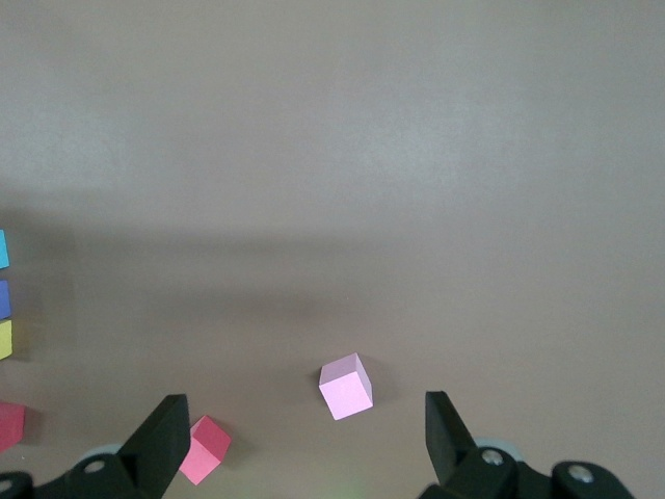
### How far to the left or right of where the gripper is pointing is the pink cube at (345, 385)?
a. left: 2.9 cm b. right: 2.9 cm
b

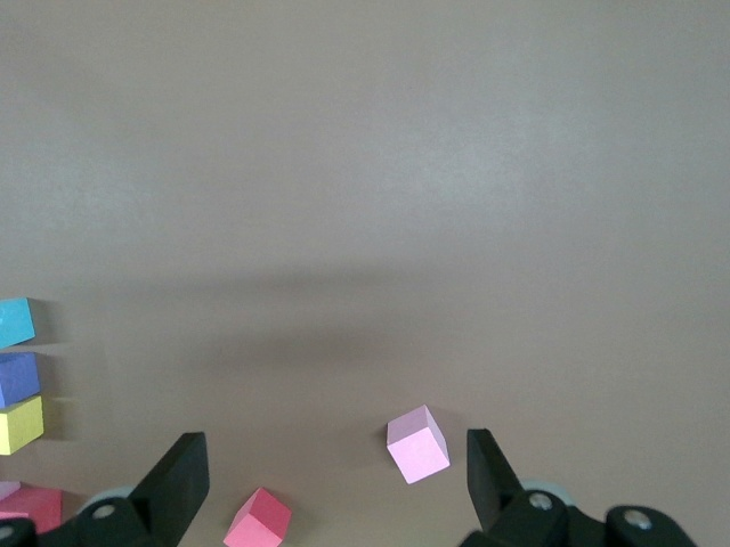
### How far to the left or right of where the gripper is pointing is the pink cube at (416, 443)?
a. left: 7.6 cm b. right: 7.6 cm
b

